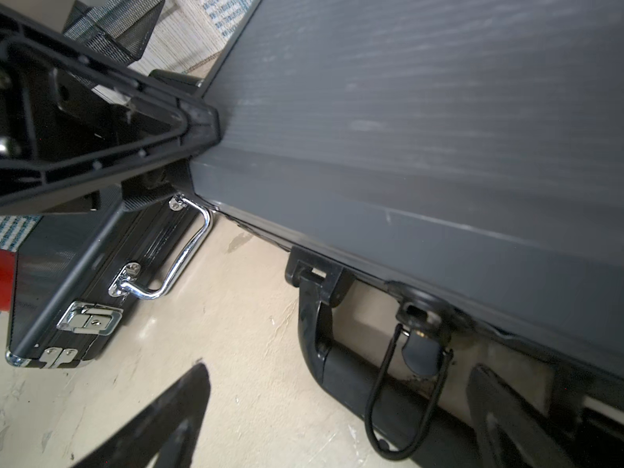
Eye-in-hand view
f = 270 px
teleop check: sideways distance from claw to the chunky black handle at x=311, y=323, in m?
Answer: 0.017 to the left
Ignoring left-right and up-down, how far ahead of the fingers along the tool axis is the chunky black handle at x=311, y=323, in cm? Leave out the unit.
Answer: 4.9
